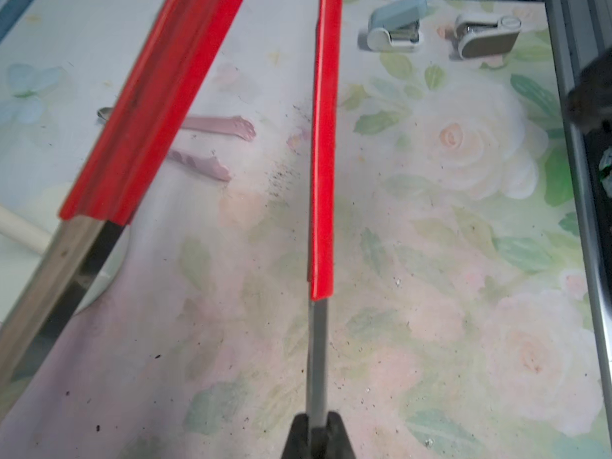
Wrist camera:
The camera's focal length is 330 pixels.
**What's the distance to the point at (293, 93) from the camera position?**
about 15.0 inches

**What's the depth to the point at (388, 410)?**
about 9.5 inches

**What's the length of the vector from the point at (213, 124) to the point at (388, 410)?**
about 12.2 inches

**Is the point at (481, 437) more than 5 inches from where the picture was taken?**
yes

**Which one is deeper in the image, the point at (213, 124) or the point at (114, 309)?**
the point at (213, 124)

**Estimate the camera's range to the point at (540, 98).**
about 13.7 inches

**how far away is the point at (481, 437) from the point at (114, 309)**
about 12.0 inches

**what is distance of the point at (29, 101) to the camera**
about 16.2 inches

